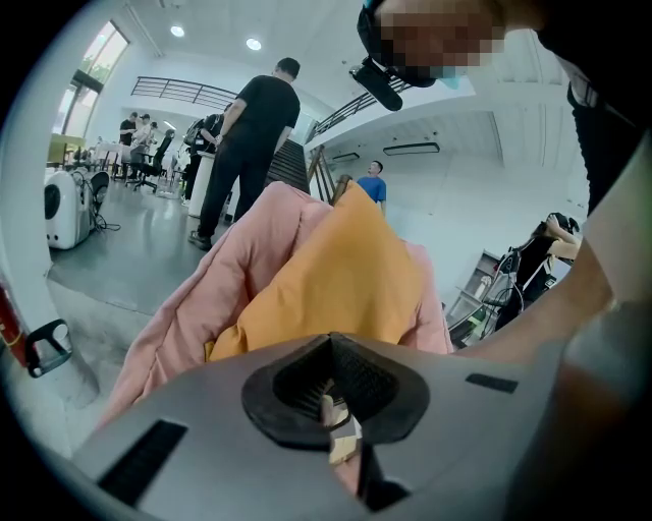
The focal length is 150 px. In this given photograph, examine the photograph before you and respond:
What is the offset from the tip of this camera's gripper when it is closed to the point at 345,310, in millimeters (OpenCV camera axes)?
(24, 34, 142)

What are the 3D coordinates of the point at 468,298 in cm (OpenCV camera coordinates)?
(162.4, 45.4, 137.6)

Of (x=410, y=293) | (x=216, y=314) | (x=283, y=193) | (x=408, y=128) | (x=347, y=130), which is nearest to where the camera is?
(x=216, y=314)

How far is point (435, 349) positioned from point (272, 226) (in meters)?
0.535

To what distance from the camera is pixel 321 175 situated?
3275mm

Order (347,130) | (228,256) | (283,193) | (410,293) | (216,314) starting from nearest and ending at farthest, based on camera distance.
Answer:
(216,314) < (228,256) < (410,293) < (283,193) < (347,130)

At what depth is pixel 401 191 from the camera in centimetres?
285.1

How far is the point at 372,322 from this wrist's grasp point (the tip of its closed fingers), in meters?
0.197

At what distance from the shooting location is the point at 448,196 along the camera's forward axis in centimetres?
206.3

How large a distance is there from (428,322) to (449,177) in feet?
9.634

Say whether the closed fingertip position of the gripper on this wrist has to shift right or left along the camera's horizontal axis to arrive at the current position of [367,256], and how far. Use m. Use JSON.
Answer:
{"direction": "right", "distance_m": 0.069}

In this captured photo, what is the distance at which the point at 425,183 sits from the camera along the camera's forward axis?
2429 mm

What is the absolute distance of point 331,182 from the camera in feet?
9.212

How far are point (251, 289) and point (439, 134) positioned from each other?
10.858 ft

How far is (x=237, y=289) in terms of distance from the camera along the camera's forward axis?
0.265 metres

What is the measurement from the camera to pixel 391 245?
34.3 centimetres

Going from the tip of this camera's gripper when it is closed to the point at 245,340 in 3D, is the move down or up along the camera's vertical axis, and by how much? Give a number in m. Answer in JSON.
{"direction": "down", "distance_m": 0.066}

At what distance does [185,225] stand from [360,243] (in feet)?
5.762

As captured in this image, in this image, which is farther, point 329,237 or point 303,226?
point 303,226

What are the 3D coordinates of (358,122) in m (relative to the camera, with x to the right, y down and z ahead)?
(0.594, -2.629, 2.338)

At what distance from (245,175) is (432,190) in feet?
9.497

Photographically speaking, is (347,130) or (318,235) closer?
(318,235)

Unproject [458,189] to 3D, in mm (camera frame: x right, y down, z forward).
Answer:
(2144, -1137, 1919)

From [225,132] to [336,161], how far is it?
173.02 inches

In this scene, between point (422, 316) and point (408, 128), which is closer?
point (422, 316)

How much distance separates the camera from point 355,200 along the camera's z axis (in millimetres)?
334

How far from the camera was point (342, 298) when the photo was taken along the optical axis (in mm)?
253
